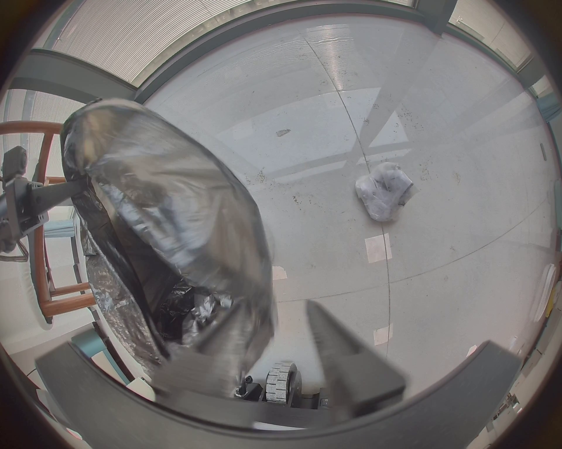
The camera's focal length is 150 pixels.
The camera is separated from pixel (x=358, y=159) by 288 mm.
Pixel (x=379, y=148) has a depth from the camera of 274 mm.
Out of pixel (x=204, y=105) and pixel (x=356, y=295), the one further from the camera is pixel (x=204, y=105).
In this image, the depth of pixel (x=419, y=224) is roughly 266 mm.
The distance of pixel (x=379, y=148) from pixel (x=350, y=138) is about 69 mm.
